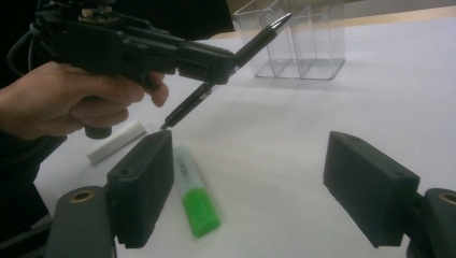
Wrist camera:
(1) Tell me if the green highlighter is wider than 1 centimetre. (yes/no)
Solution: Yes
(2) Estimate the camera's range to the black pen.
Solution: About 17.6 centimetres
